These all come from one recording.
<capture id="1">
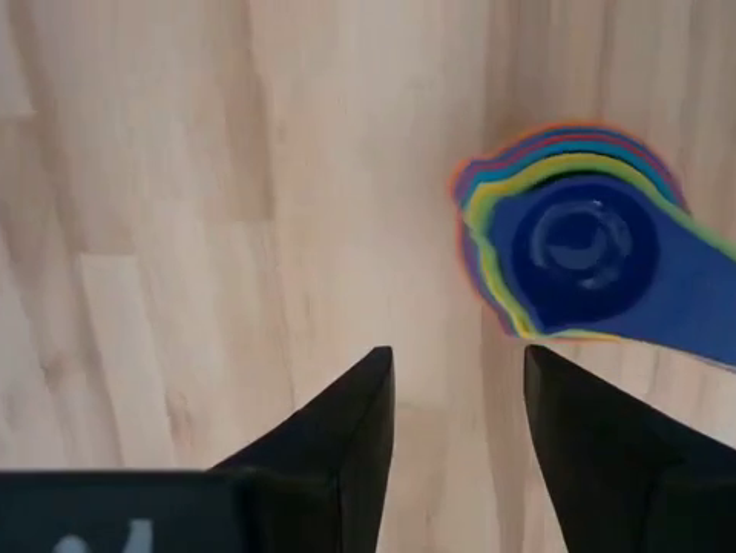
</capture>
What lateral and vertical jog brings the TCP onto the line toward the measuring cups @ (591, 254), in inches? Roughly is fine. 2 to the right and 0 up
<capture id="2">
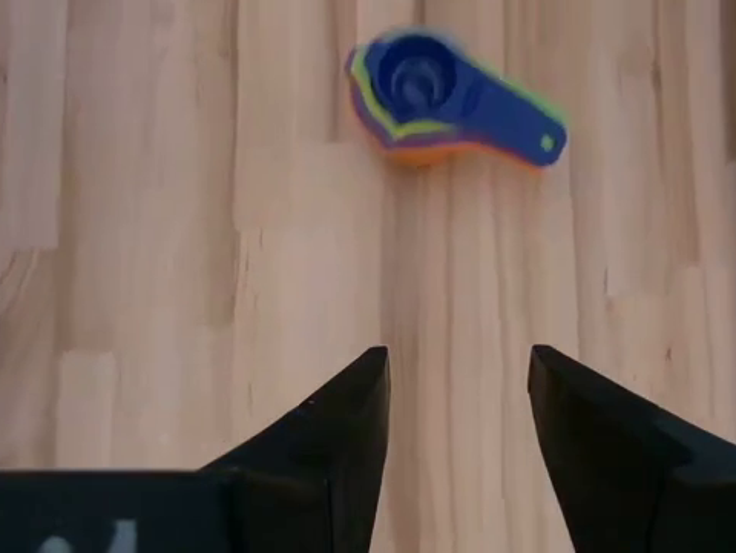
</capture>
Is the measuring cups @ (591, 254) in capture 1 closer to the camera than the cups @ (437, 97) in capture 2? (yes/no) Yes
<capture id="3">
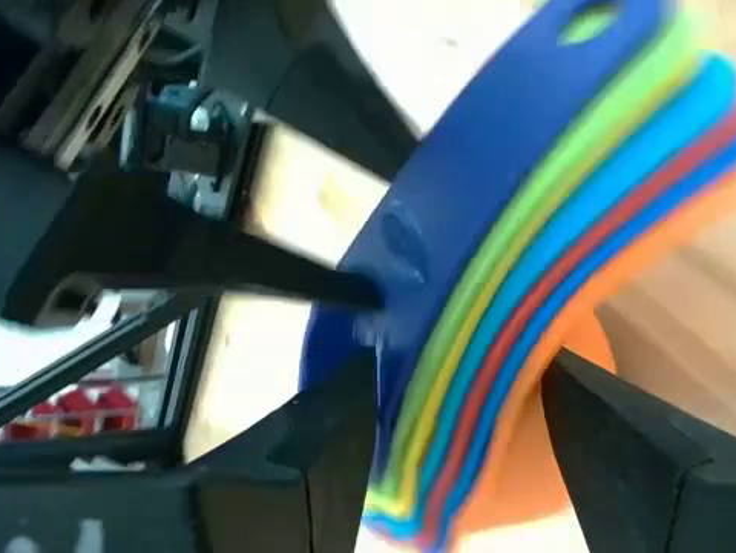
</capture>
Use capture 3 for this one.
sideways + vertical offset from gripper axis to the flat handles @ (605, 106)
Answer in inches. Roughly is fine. 1 to the right and 2 up
